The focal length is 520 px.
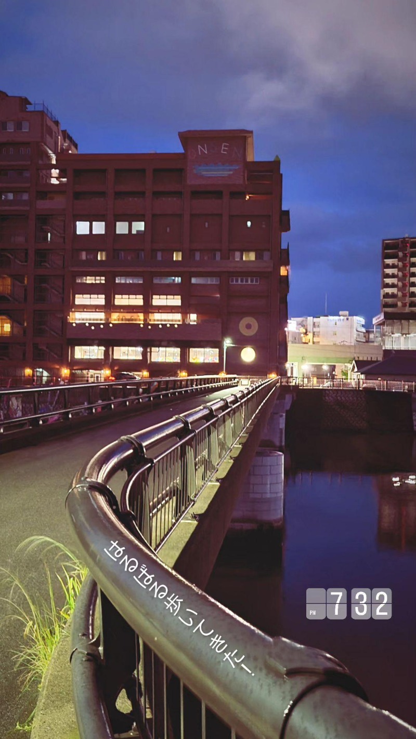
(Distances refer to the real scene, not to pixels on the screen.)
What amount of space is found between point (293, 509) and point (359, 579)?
9.00 metres

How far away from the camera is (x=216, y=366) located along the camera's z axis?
233ft

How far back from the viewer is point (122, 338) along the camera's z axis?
2800 inches

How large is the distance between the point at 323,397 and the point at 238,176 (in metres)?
34.0

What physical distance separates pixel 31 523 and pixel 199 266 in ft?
216

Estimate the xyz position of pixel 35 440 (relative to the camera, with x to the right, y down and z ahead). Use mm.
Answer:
(-4733, 1957, 14195)

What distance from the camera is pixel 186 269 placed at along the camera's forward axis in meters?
70.2

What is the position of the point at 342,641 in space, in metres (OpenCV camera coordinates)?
(4.18, 8.42, 16.06)

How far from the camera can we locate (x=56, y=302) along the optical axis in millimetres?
73250

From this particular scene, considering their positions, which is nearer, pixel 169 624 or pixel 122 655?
pixel 169 624

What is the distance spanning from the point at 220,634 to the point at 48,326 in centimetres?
7556

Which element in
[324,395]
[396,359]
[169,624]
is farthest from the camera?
[396,359]

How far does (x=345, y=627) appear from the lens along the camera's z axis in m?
17.2

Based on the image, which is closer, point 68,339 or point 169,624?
point 169,624

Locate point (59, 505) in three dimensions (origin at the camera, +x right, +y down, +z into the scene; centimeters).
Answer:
(-208, 190, 725)

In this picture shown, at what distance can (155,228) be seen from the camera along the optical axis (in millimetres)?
72812

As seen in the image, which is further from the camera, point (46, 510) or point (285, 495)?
point (285, 495)

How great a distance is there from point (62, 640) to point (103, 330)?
69468 millimetres

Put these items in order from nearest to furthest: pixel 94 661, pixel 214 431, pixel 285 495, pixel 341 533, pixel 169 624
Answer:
pixel 169 624 < pixel 94 661 < pixel 214 431 < pixel 341 533 < pixel 285 495

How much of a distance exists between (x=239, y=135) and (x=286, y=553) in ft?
213

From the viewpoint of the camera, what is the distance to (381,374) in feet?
223

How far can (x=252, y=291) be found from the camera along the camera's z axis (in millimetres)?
71125

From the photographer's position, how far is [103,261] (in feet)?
235
